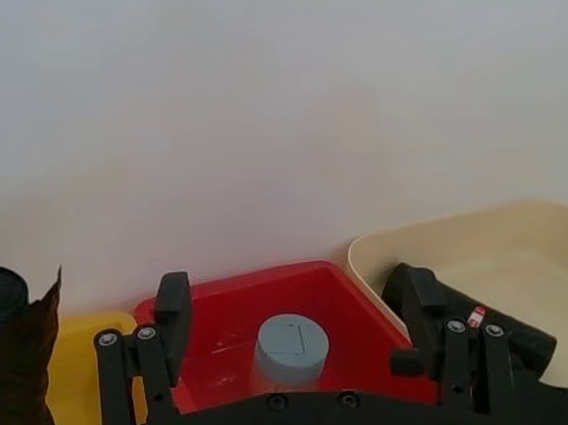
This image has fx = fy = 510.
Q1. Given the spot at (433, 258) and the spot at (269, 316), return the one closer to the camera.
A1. It looks like the spot at (269, 316) is nearer.

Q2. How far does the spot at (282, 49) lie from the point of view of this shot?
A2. Depth: 33.3 centimetres.

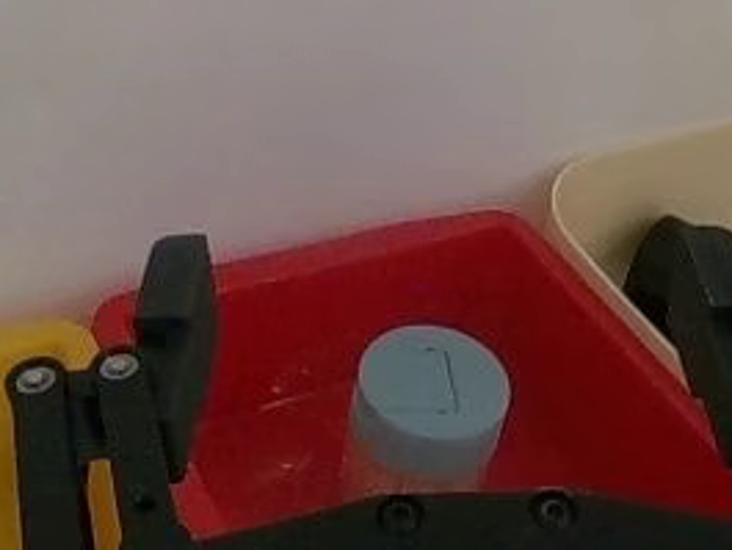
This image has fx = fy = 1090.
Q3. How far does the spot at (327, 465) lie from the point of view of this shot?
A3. Depth: 42.4 centimetres.

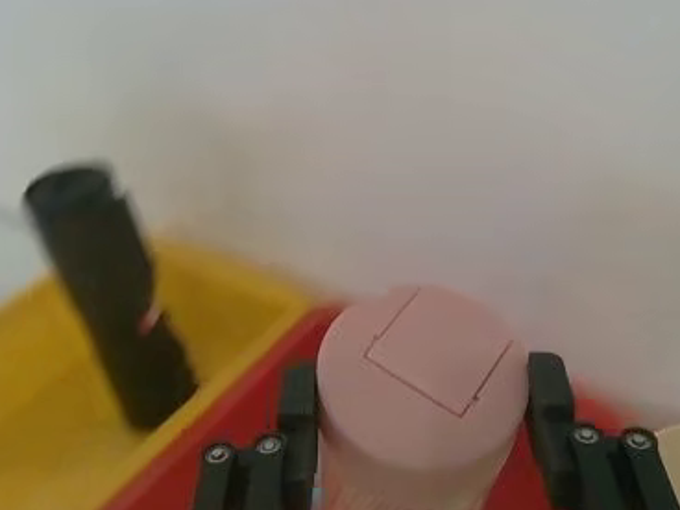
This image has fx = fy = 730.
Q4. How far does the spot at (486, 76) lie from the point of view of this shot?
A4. Depth: 25.6 centimetres.

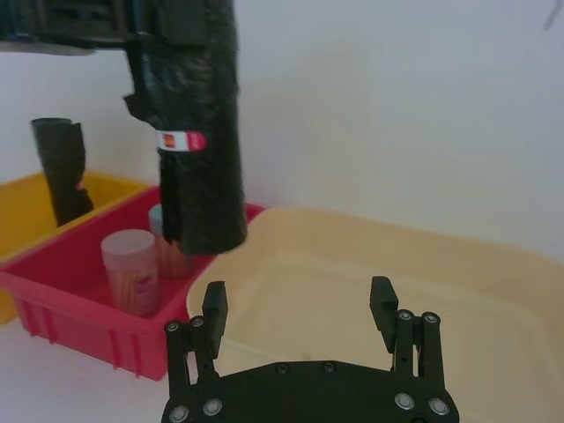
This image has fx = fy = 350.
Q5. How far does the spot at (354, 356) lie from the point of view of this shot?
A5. Depth: 31.1 centimetres.

